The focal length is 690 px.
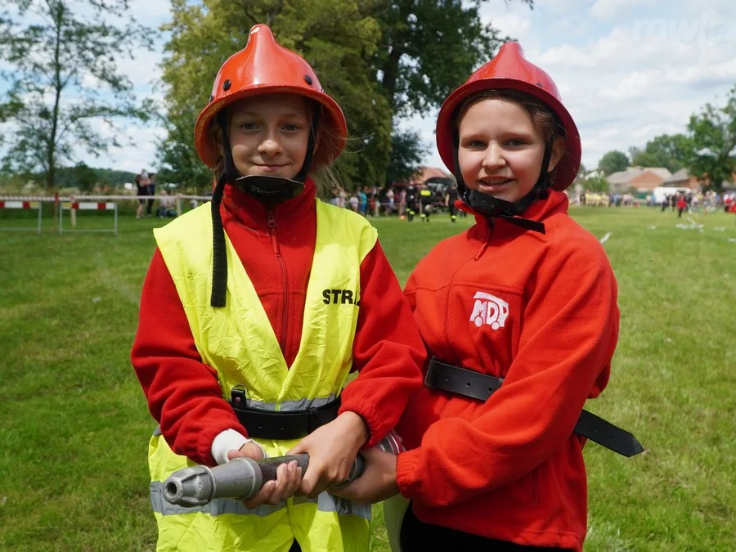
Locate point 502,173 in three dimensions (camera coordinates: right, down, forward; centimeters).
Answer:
(38, -29, 194)

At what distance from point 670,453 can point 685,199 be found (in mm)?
57174

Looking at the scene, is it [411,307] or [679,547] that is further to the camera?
[679,547]

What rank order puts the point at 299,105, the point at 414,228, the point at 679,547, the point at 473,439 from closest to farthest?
1. the point at 473,439
2. the point at 299,105
3. the point at 679,547
4. the point at 414,228

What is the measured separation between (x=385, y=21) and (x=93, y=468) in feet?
110

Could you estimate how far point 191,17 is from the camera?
106 feet

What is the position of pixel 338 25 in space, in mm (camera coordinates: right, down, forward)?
(-1253, -10506, 29051)

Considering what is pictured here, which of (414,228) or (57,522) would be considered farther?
(414,228)

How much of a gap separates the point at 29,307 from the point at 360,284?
750cm

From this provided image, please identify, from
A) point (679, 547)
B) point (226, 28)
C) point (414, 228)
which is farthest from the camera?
point (226, 28)

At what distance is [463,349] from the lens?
188 centimetres

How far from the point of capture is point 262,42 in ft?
6.55

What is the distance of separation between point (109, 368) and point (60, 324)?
6.14ft

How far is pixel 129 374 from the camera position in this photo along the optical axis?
591 centimetres

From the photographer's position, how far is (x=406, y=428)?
200 centimetres

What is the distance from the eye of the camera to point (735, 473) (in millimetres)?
4384

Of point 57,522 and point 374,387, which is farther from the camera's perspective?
point 57,522

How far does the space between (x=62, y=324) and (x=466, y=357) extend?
672 cm

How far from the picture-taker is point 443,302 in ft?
6.43

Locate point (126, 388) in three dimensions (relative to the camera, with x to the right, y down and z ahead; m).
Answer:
(-1.95, 0.91, 5.57)

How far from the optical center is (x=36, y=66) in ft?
73.8

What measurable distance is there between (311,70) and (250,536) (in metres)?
1.37

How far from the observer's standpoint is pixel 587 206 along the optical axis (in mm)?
73313
